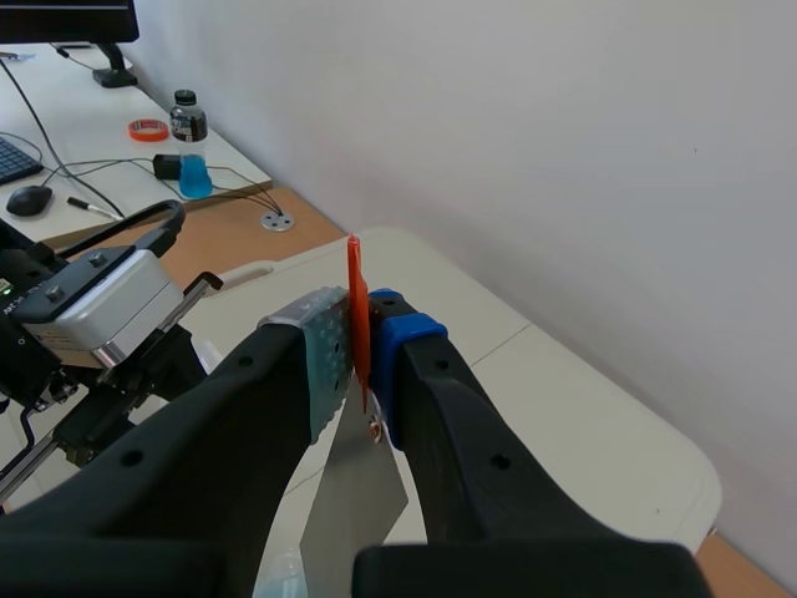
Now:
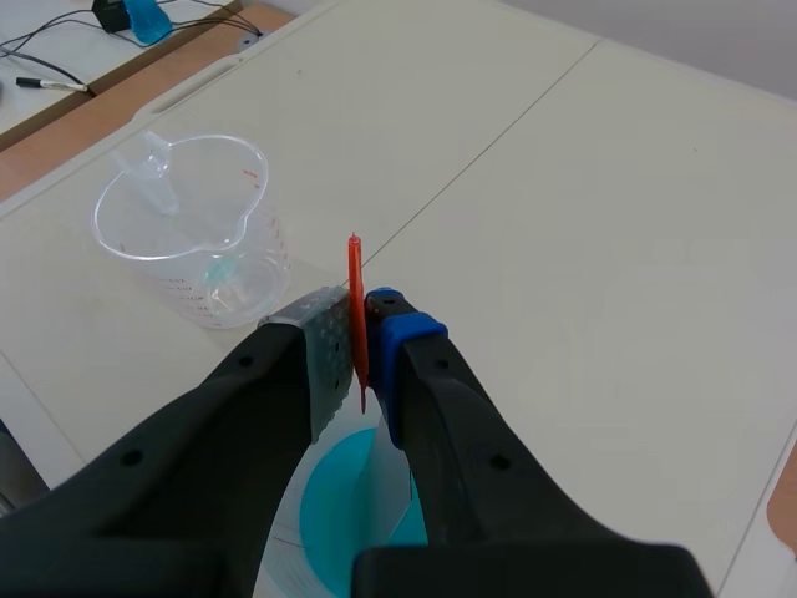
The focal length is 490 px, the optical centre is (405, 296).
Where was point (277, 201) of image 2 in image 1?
hidden
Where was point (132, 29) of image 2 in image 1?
[179, 182]
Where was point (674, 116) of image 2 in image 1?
[563, 397]
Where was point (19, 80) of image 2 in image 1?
[70, 199]
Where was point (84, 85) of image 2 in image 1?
[123, 217]
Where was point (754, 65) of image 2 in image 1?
[630, 360]
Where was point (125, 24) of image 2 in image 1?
[174, 176]
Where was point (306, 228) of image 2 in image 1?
hidden
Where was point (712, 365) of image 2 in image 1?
out of view
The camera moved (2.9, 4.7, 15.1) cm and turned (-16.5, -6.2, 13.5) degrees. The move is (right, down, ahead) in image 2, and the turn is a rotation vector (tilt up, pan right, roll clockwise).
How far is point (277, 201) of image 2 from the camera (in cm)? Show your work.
Match in image 1: hidden, so can't triangulate
Estimated depth ≈ 36.4 cm
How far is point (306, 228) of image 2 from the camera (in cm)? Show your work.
Match in image 1: hidden, so can't triangulate
Estimated depth ≈ 34.7 cm
